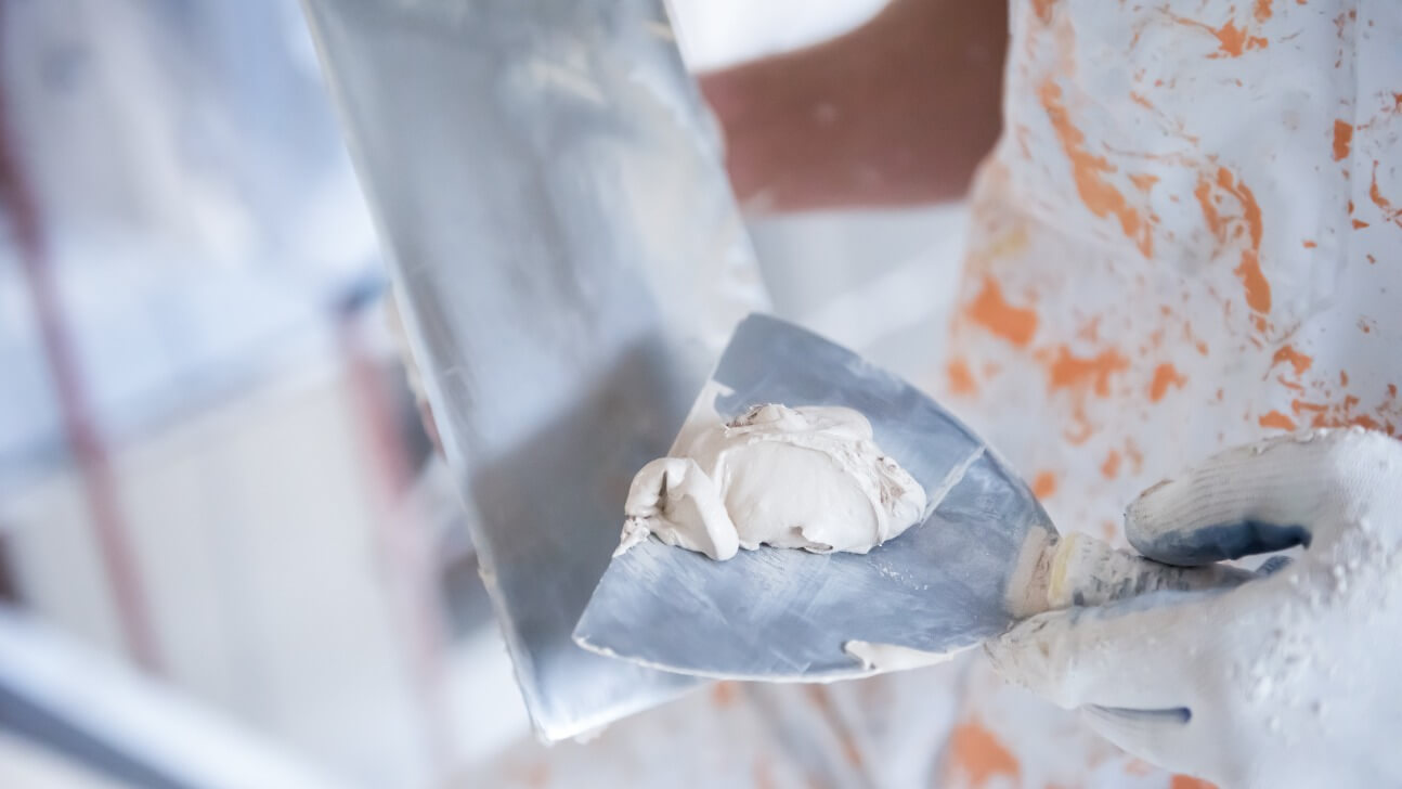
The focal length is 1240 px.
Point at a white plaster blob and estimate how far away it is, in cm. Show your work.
Location: (776, 486)
Edges: (630, 496), (913, 479)
Size in the image = sqrt((913 - 630)^2 + (496 - 479)^2) = 284 px
Real size ≈ 7.1 cm
Depth = focal length * real size / size in the image = 1240 * 7.1 / 284 = 31.0 cm
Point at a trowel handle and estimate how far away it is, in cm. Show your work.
Location: (1107, 577)
Edges: (1026, 582), (1254, 573)
Size in the image = sqrt((1254 - 1026)^2 + (582 - 573)^2) = 228 px
Real size ≈ 5.3 cm
Depth = focal length * real size / size in the image = 1240 * 5.3 / 228 = 28.8 cm
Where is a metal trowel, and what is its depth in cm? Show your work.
Location: (883, 584)
Edges: (609, 568), (1248, 573)
Size in the image = sqrt((1248 - 609)^2 + (573 - 568)^2) = 639 px
Real size ≈ 15.8 cm
Depth = focal length * real size / size in the image = 1240 * 15.8 / 639 = 30.7 cm
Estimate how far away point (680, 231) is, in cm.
38.5
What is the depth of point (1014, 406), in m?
0.41
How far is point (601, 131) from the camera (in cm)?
37.9
